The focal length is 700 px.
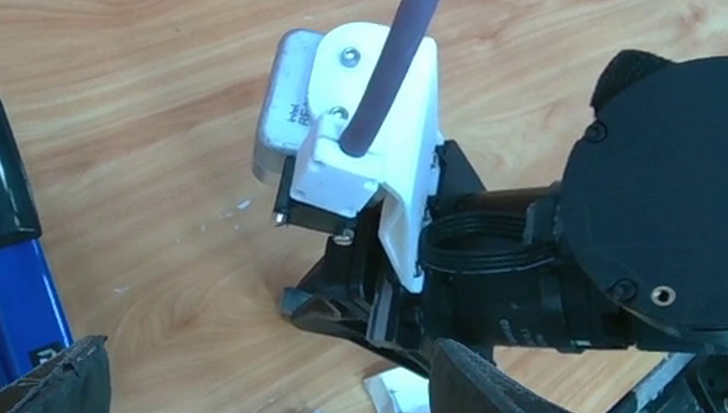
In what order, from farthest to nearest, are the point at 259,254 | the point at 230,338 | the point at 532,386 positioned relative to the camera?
the point at 532,386
the point at 259,254
the point at 230,338

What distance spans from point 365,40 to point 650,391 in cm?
36.8

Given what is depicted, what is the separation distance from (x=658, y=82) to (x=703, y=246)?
0.036m

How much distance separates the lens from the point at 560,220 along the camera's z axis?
15.9 centimetres

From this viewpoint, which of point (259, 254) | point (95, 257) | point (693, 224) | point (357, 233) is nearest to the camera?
point (693, 224)

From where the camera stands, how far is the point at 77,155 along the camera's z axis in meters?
0.317

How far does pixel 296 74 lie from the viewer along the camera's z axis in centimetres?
19.6

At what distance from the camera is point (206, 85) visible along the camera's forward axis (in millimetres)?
366

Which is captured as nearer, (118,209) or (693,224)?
(693,224)

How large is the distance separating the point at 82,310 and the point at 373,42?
0.599 ft

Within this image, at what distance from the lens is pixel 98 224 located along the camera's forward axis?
1.021 feet

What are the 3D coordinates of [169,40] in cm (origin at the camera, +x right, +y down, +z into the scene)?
(-10.3, -8.7, 36.3)

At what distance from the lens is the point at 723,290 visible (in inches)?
5.56

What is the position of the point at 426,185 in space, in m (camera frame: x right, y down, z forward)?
(0.019, -0.006, 0.223)

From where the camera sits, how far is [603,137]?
0.158m

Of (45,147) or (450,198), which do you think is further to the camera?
(45,147)

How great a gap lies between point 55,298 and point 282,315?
12.5 centimetres

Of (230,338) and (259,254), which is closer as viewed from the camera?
(230,338)

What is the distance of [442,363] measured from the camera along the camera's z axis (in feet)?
0.448

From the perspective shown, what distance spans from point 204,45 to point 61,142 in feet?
0.323

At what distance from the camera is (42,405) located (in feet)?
0.316

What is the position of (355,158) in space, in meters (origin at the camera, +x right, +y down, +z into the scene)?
(-0.003, -0.012, 0.177)

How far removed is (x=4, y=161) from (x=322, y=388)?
0.617 feet
